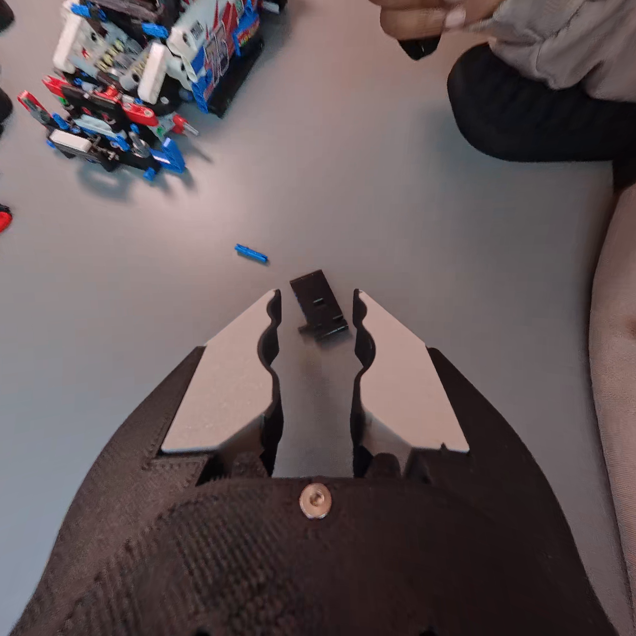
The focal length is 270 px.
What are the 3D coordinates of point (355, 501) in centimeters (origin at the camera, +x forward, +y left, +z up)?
(5.0, -0.7, -3.4)

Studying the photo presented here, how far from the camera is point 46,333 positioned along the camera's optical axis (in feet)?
0.566

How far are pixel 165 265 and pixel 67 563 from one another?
0.177 meters

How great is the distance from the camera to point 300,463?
0.160 metres

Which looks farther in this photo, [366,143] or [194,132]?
[366,143]

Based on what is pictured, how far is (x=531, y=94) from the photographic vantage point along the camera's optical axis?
0.223 m

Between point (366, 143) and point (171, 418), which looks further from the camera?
point (366, 143)

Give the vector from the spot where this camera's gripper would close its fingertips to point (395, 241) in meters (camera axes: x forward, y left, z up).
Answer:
(0.053, -0.060, 0.044)

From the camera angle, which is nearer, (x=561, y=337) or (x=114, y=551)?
(x=114, y=551)

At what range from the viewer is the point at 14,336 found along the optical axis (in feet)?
0.561

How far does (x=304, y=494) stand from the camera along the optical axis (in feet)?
0.169

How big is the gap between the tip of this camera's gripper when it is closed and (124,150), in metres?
0.184

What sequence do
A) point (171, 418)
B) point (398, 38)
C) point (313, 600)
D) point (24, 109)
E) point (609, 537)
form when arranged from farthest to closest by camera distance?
point (24, 109) → point (398, 38) → point (609, 537) → point (171, 418) → point (313, 600)

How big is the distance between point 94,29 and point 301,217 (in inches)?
8.63

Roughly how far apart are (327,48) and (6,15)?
288 millimetres

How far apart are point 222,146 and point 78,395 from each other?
0.686ft

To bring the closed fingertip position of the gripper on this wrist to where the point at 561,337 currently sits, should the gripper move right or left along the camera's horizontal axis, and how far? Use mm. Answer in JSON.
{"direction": "right", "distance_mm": 174}

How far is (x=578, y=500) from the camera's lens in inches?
6.38

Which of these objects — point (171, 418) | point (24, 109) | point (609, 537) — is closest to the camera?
point (171, 418)

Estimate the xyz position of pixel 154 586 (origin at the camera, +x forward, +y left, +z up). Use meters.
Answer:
(0.040, 0.025, -0.040)

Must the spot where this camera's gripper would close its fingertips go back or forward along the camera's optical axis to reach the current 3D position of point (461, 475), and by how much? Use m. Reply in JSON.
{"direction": "back", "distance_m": 0.095}

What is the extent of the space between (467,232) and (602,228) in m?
0.114

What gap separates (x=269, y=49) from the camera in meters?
0.254

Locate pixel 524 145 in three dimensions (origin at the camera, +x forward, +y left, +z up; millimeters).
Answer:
(221, -171, 143)

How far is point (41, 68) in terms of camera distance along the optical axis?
231 mm

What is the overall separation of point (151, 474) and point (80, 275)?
0.191m

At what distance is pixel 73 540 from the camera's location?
48 mm
